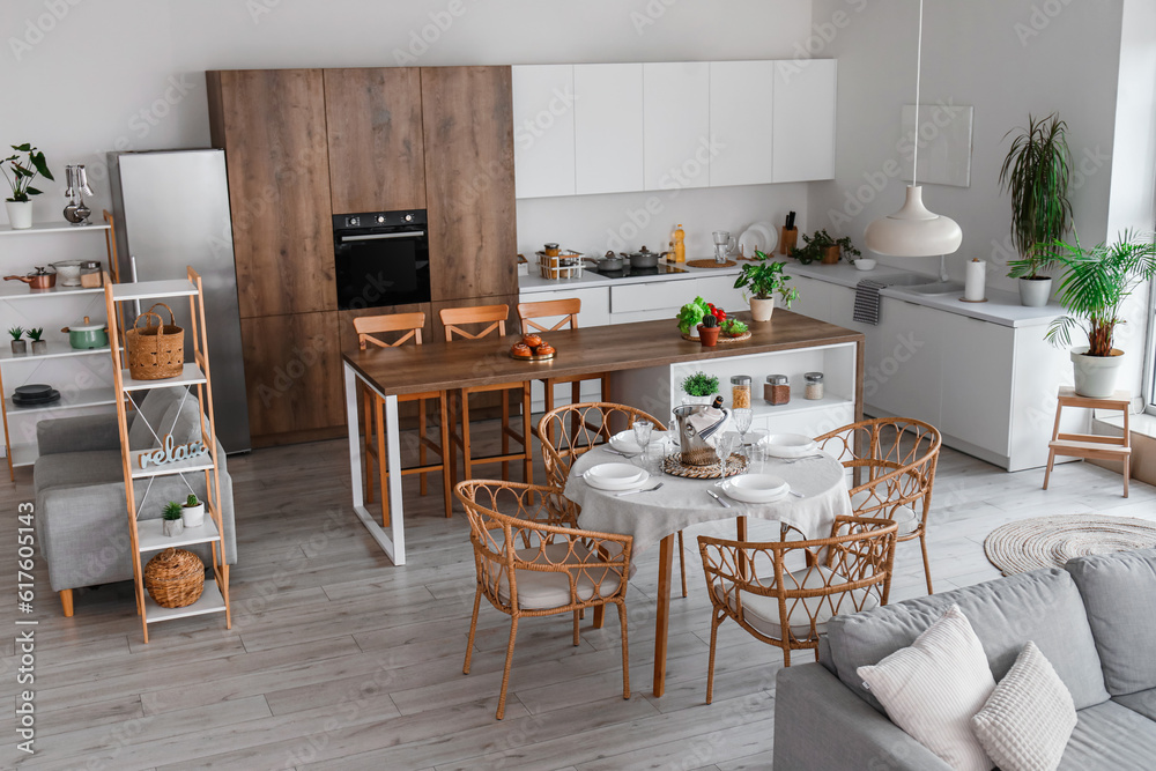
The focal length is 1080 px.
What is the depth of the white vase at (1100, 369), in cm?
609.8
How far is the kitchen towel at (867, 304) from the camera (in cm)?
731.2
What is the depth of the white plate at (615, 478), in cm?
419.1
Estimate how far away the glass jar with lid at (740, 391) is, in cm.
570.7
